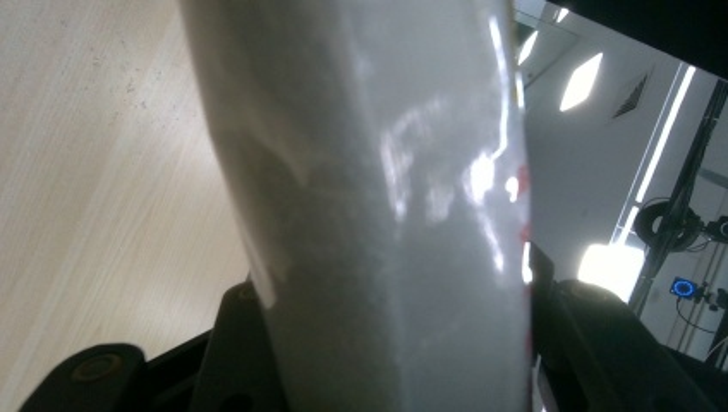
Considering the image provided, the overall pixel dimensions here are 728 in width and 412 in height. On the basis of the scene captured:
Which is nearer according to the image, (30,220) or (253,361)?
(253,361)

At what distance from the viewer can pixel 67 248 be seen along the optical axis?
197 millimetres

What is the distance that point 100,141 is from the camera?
193mm

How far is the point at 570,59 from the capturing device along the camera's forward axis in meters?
3.134

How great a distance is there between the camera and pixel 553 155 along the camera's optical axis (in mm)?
3197

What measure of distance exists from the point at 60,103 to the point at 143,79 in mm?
43

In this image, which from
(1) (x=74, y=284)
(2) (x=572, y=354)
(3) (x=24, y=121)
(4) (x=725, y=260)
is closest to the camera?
(2) (x=572, y=354)

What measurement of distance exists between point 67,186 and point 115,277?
7.3 centimetres

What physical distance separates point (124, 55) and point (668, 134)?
3245 millimetres

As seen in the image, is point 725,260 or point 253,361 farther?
point 725,260

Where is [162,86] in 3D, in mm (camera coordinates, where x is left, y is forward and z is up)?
(116, 213, 68)

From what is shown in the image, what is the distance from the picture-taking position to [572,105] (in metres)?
3.110

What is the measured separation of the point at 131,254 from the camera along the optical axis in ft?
0.781

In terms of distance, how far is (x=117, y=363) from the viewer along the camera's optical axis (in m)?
0.060

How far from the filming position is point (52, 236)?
0.188 metres

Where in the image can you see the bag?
(378, 206)

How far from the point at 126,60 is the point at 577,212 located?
3.356m

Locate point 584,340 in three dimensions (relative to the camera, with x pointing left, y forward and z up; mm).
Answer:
(-36, 61, -22)
